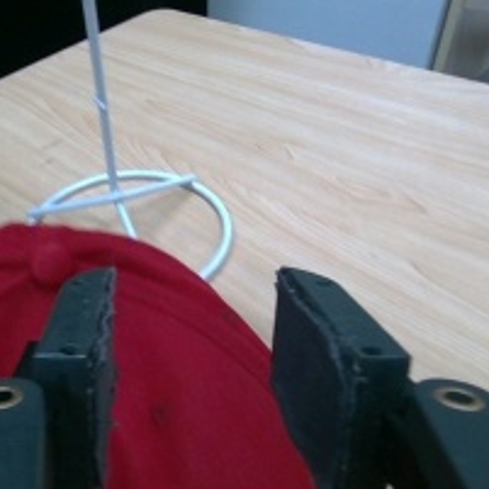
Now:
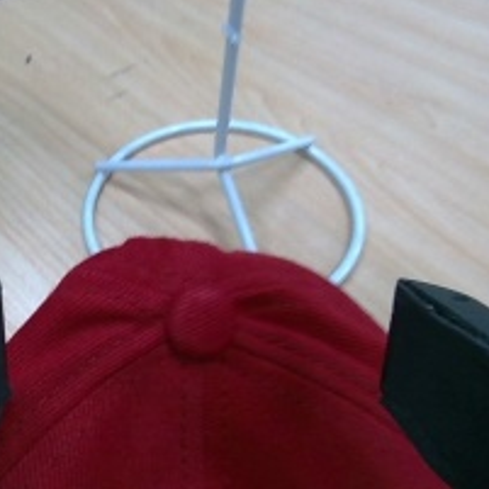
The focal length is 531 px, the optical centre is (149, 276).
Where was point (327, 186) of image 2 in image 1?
[206, 209]
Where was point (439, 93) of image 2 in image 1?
[297, 135]
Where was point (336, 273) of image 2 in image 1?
[208, 267]
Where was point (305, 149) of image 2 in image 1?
[189, 184]
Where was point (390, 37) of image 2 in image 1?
[262, 98]
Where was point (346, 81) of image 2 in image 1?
[226, 133]
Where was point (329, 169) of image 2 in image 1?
[207, 196]
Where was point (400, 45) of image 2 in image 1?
[269, 103]
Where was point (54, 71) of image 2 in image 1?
out of view
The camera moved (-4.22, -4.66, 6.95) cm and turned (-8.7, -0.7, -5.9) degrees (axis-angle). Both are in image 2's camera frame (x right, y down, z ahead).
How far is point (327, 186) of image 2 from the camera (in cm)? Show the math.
In image 1: (206, 209)
Lens distortion: small
With the camera's turn undone = (206, 209) rotated by (8.7, 0.7, 5.9) degrees = (225, 132)
Shift in x = 225 − 327 = -102 px
Pixels from centre = 225 − 149 = 76 px
Depth = (focal length × move right − pixels from centre × move ahead) / shift = (531 × (-4.22) − 76 × 6.95) / (-102) = (-2240.82 − 528.2) / (-102) = -2769.02 / (-102) = 27.1 cm
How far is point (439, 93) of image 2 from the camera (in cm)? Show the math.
In image 1: (297, 135)
Lens distortion: small
With the camera's turn undone = (297, 135) rotated by (8.7, 0.7, 5.9) degrees = (331, 61)
Shift in x = 331 − 439 = -108 px
Pixels from centre = 331 − 149 = 182 px
Depth = (focal length × move right − pixels from centre × move ahead) / shift = (531 × (-4.22) − 182 × 6.95) / (-108) = (-2240.82 − 1264.9) / (-108) = -3505.72 / (-108) = 32.5 cm
